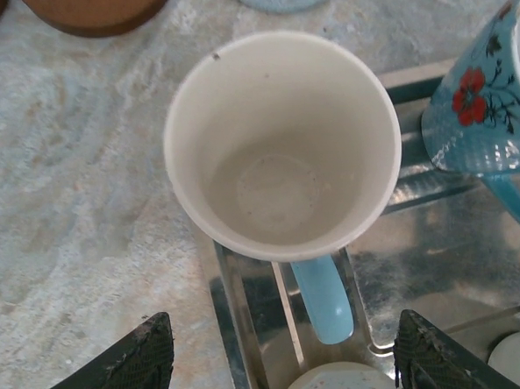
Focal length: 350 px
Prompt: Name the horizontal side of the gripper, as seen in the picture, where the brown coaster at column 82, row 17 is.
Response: left

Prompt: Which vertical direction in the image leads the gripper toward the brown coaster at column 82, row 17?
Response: up

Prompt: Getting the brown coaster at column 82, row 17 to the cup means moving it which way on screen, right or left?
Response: right

